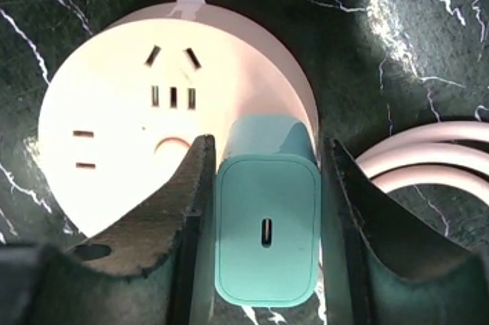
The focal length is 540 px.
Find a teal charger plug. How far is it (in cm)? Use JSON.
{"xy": [266, 197], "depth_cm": 13.5}
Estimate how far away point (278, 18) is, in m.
0.202
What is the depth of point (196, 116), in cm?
18.5
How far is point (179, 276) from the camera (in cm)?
7.2
